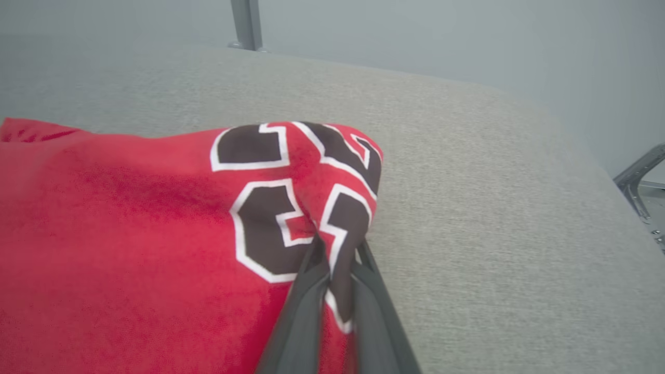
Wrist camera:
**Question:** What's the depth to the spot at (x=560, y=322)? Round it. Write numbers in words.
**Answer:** Fourteen centimetres.

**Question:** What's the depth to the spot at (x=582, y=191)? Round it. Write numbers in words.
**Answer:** Twenty-one centimetres.

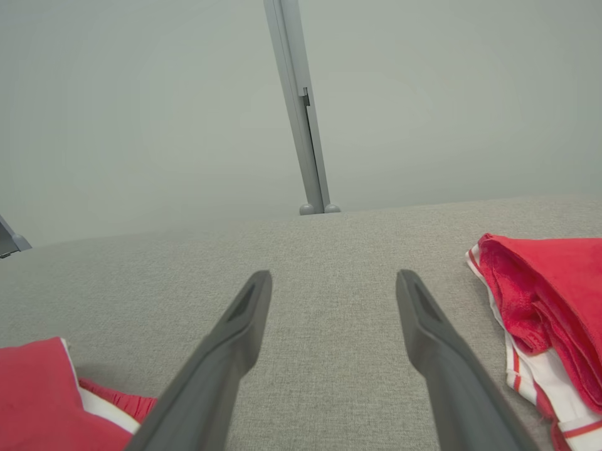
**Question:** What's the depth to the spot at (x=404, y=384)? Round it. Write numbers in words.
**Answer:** Twenty centimetres.

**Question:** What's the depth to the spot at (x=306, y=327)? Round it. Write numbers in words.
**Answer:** Twenty-six centimetres.

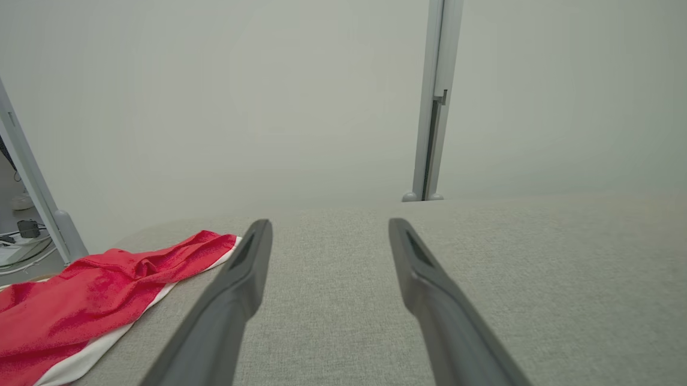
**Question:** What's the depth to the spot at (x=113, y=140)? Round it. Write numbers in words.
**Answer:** Seventy centimetres.

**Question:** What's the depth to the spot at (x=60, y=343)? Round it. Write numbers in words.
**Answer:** Twenty centimetres.

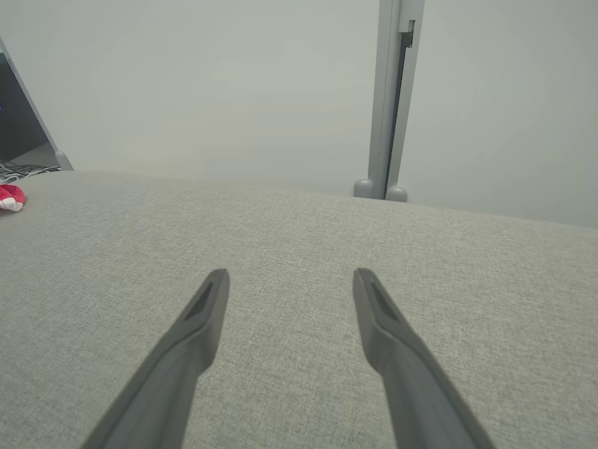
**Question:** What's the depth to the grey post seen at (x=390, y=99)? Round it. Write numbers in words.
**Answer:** Fifty-six centimetres.

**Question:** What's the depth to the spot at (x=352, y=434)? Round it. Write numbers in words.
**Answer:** Thirteen centimetres.

